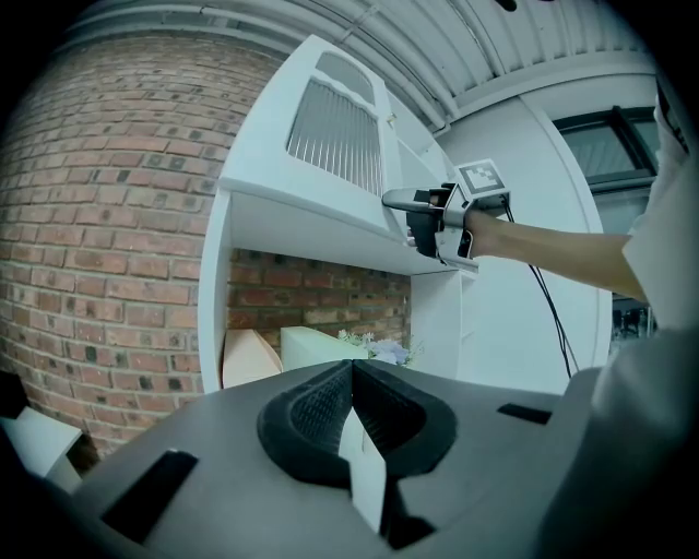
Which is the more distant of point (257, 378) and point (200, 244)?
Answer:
Point (200, 244)
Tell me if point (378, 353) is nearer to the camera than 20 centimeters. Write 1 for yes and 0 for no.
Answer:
0
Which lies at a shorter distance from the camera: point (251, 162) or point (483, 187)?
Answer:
Point (251, 162)
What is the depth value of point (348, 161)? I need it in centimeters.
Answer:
~23.7 centimeters
